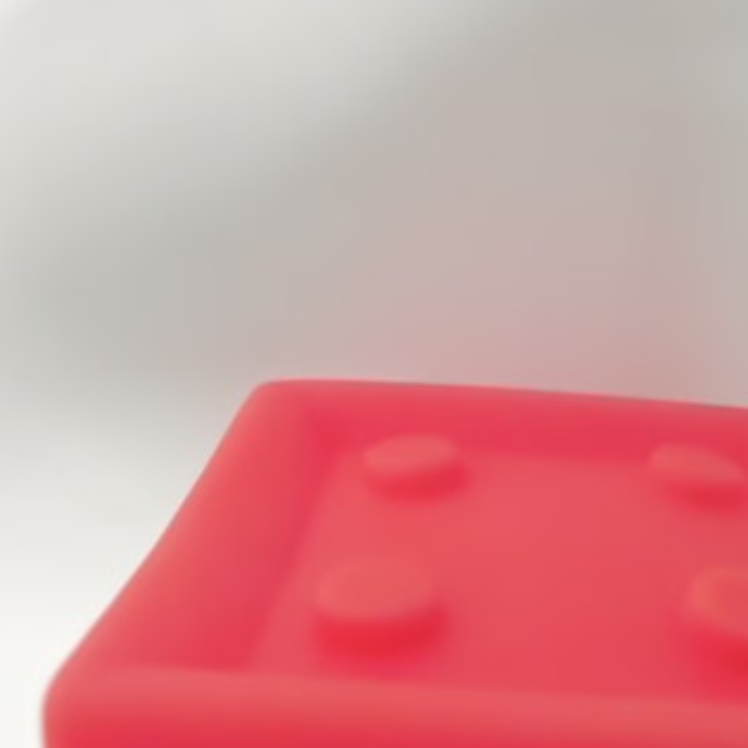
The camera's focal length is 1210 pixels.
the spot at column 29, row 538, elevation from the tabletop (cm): 0.0
